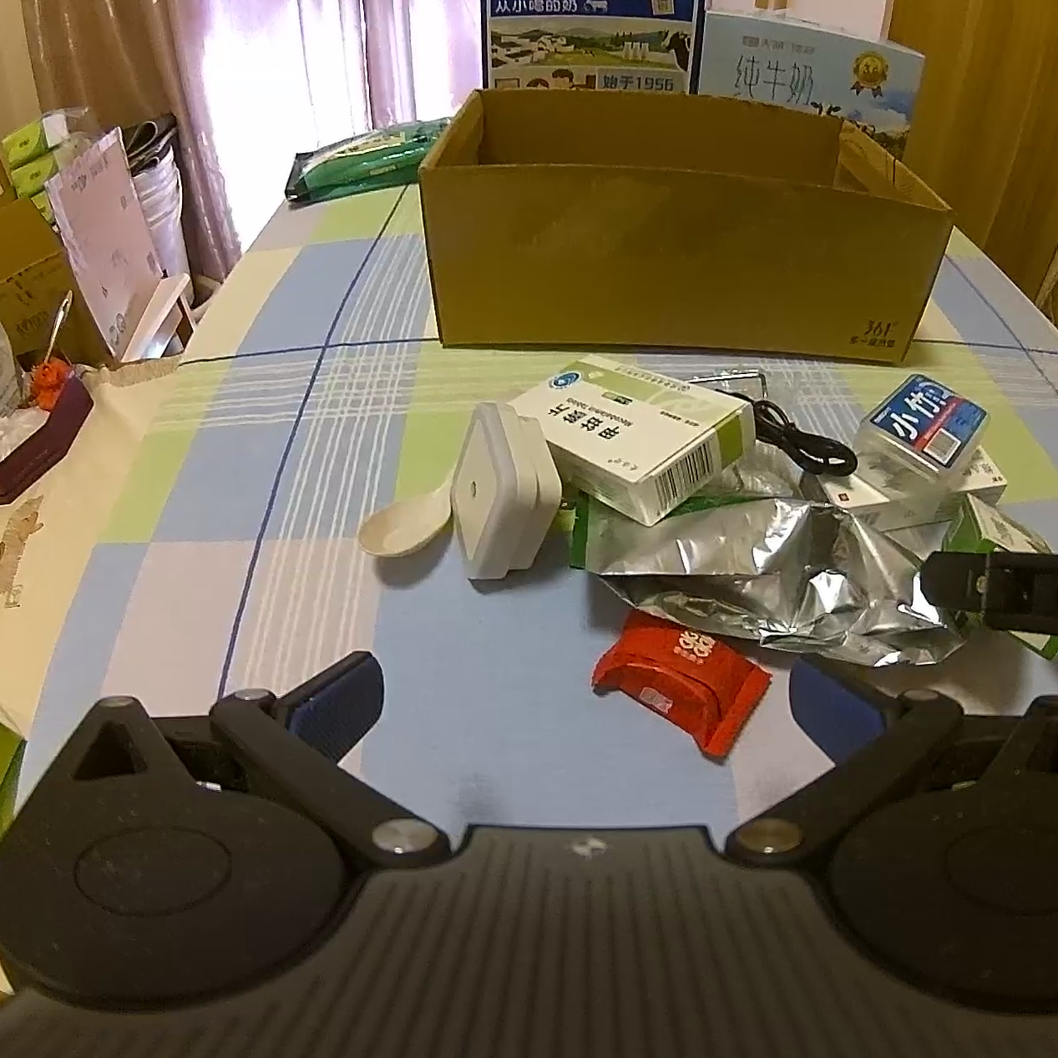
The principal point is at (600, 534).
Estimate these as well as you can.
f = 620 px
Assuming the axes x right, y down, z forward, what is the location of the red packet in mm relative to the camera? 36, 70, 230
